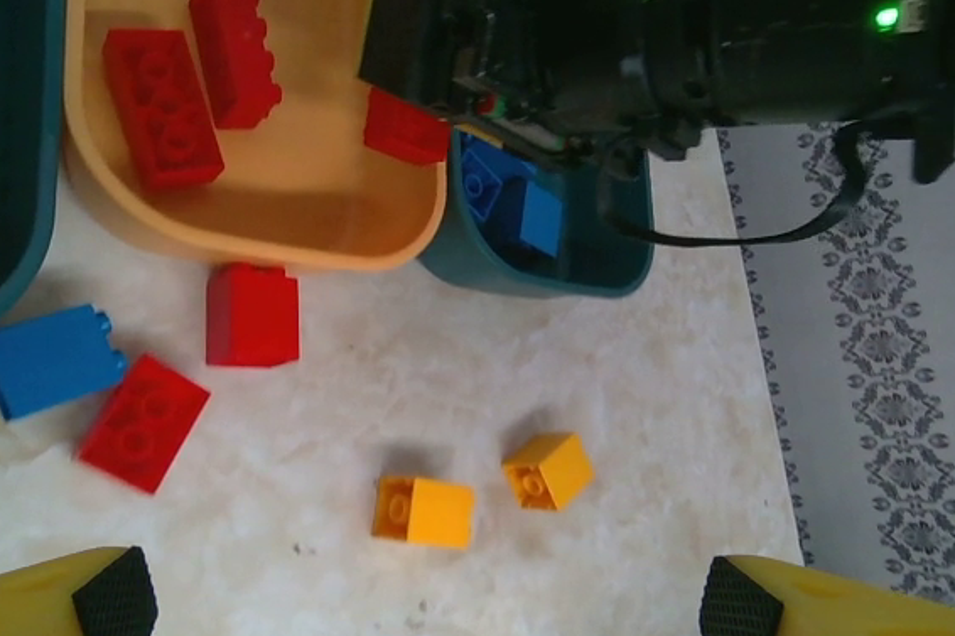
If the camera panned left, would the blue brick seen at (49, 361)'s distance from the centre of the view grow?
no
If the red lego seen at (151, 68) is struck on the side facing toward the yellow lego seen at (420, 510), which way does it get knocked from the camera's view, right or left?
left
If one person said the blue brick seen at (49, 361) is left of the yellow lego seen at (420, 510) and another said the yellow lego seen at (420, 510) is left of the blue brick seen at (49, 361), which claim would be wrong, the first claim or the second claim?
the second claim
